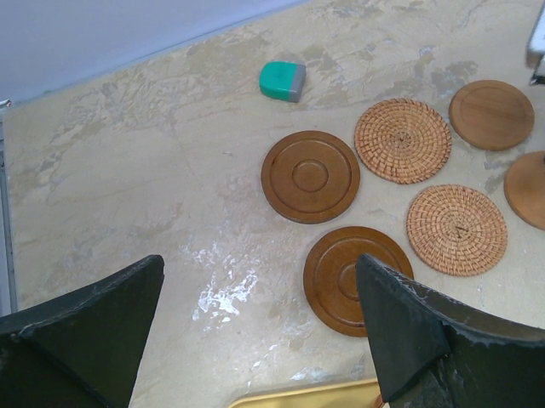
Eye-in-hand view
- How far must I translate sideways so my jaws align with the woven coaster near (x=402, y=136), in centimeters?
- right 15.4 centimeters
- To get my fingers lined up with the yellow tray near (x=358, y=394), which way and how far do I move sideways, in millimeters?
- right 84 millimeters
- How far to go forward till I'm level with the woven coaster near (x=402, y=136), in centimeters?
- around 23.2 centimeters
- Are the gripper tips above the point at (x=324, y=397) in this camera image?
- yes
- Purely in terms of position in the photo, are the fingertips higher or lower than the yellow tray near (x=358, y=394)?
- higher
